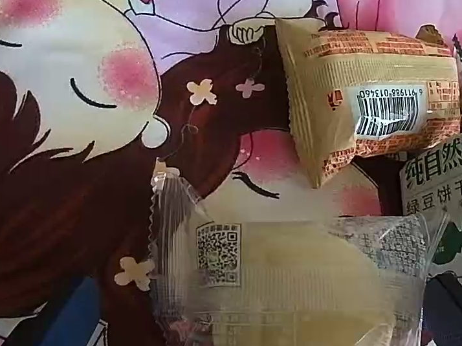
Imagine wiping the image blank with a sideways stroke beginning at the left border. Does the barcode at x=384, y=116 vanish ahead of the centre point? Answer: no
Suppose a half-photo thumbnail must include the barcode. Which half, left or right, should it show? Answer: right
